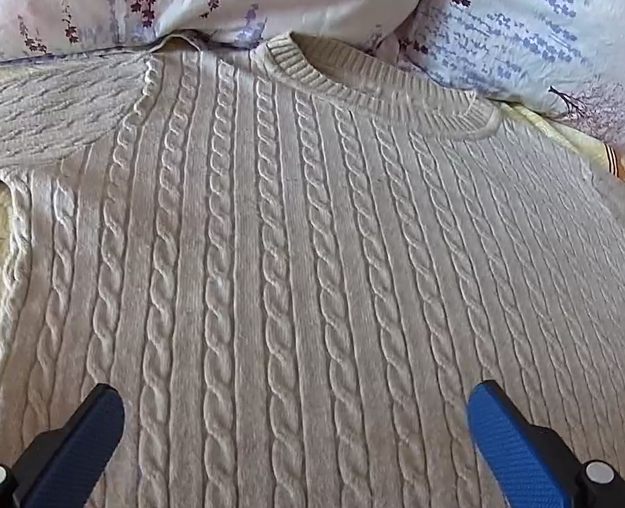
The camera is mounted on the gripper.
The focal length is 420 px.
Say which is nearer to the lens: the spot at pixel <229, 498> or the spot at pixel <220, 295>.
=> The spot at pixel <229, 498>.
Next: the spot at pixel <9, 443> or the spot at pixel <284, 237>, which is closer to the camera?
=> The spot at pixel <9, 443>.
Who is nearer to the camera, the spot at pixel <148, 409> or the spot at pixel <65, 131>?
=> The spot at pixel <148, 409>.
